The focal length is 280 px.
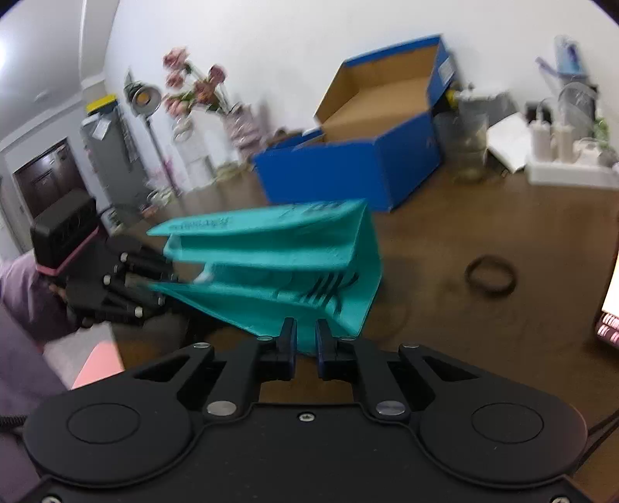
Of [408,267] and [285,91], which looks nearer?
[408,267]

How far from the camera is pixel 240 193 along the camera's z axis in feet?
2.499

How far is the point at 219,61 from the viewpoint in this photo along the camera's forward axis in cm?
106.0

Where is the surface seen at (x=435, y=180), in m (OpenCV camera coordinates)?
(0.219, -0.125, 0.438)

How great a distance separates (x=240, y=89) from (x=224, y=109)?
0.168 meters

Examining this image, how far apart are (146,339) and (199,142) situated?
94.2 cm

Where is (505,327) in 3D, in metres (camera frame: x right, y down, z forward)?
(0.149, 0.054, 0.172)

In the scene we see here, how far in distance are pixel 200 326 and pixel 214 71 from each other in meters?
0.934

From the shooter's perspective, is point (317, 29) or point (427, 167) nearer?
point (427, 167)

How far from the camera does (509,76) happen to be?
42.0cm

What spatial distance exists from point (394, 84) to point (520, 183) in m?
0.448

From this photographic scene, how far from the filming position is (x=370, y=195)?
1.295ft

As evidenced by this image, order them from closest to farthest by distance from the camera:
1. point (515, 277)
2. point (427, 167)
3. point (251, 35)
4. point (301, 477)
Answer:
point (301, 477)
point (515, 277)
point (427, 167)
point (251, 35)

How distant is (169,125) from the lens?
177.9 cm

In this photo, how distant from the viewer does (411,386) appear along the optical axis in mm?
72

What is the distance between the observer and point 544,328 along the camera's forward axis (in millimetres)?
153

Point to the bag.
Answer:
(270, 247)

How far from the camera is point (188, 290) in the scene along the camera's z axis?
0.233m

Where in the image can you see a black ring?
(490,276)
